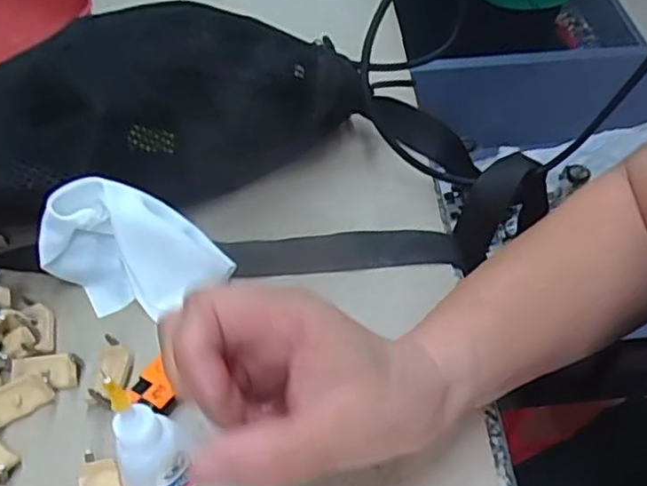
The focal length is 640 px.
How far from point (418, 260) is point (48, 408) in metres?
0.215

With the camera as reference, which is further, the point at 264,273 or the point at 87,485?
the point at 264,273

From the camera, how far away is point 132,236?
0.352 meters

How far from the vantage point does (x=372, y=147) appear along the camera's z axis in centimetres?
45.2

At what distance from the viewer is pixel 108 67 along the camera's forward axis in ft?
1.247

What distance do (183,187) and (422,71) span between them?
1.519 ft

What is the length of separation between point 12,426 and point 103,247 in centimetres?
10.8

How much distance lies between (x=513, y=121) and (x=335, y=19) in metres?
0.269

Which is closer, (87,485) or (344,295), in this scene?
(87,485)

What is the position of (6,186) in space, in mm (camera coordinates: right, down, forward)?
(-160, -26, 345)

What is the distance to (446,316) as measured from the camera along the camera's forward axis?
0.291 metres

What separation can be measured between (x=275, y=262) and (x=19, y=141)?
0.486 feet

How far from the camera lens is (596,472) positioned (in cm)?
33.0

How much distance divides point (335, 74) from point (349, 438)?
26.6 centimetres

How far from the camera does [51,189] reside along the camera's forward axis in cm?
35.2

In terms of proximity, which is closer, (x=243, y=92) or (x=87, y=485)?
(x=87, y=485)

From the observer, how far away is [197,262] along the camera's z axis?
365 millimetres

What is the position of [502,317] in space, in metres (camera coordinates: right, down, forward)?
(0.084, 0.035, 0.289)

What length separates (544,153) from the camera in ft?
2.677

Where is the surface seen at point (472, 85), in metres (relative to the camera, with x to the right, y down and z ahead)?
(0.183, -0.183, 0.801)

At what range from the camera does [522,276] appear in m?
0.311
